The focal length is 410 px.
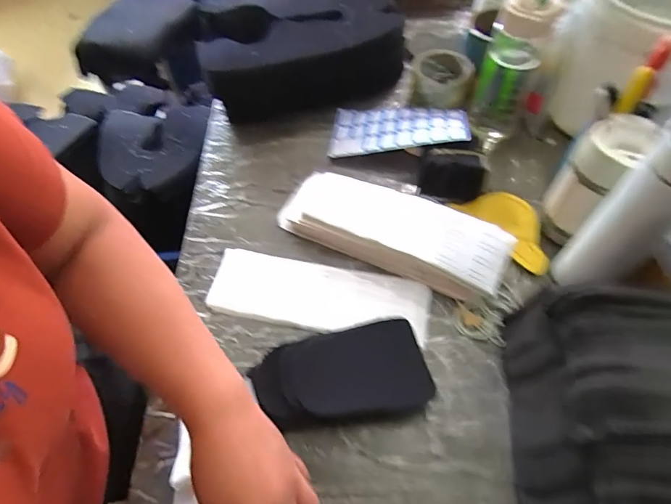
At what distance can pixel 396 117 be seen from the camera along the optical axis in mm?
659

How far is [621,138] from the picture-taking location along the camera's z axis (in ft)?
1.40

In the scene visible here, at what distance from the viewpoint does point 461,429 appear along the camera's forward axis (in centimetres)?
43.0

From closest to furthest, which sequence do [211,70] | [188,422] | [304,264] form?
1. [188,422]
2. [304,264]
3. [211,70]

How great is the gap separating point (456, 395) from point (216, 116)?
552 millimetres

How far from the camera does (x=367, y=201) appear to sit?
21.61 inches

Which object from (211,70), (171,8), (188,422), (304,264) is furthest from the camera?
(171,8)

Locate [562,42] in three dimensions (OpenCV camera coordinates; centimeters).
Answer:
(30.7, -28.3, 55.9)

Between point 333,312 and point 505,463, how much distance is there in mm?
238

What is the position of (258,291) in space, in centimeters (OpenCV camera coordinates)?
(-9.7, 5.0, 51.9)

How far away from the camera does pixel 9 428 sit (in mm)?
218

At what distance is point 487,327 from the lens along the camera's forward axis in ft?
1.57

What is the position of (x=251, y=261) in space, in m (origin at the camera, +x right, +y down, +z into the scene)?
(-0.110, 0.013, 0.540)

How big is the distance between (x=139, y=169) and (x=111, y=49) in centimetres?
71.7

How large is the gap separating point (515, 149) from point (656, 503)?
511 mm

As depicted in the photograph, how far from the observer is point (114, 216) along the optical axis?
354 millimetres

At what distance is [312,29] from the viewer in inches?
26.56

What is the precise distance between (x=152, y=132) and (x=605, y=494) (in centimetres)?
82.2

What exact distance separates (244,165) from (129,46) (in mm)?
837

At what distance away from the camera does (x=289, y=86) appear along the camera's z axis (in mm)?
657

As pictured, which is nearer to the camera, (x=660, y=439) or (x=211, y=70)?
(x=660, y=439)

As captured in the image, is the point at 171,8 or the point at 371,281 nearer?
the point at 371,281

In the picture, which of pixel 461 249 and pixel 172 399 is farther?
pixel 461 249
